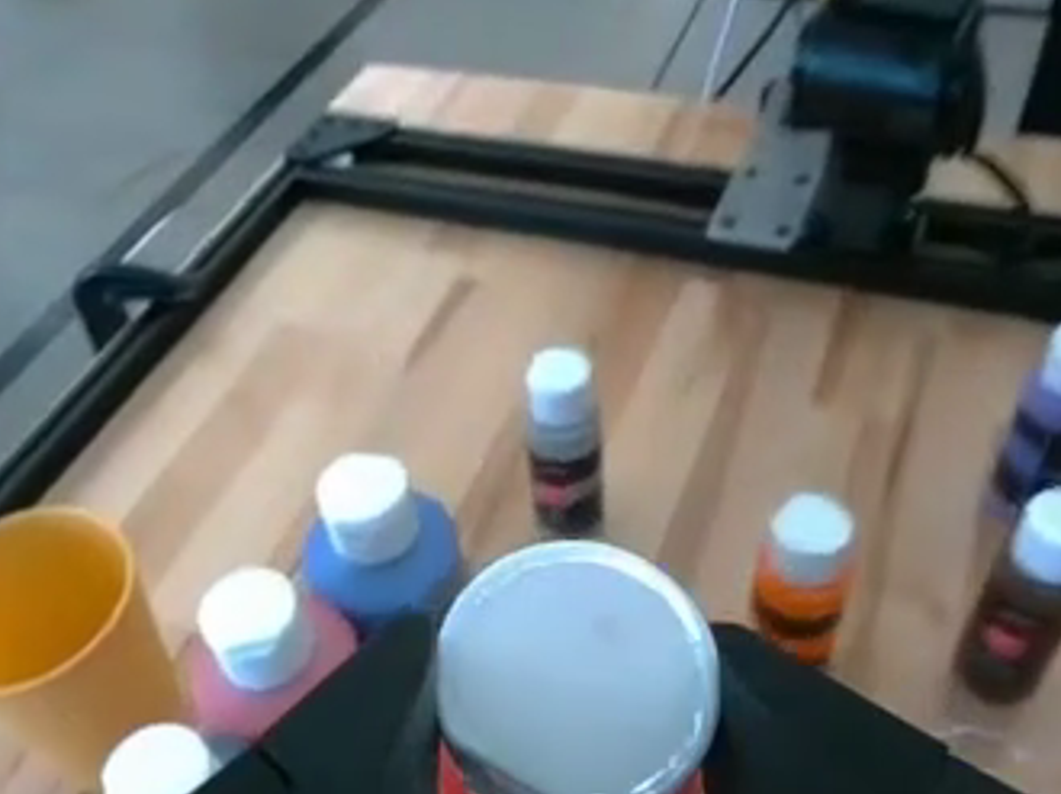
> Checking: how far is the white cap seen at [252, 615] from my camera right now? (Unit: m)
About 0.28 m
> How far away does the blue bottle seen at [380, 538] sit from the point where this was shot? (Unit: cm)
About 30 cm
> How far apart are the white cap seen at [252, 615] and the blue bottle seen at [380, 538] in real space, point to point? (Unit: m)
About 0.05 m
